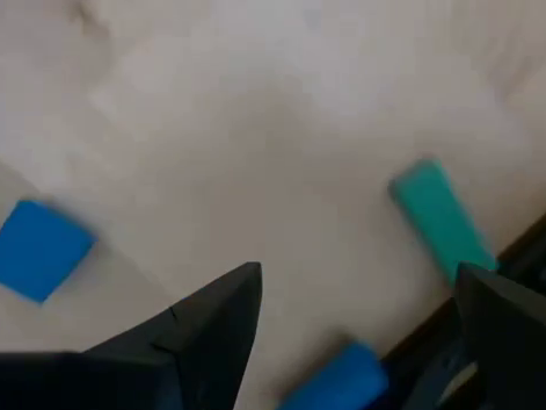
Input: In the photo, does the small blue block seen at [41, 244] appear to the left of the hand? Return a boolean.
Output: True
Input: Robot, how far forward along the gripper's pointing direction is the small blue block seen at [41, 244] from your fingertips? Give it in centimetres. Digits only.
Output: 4.2
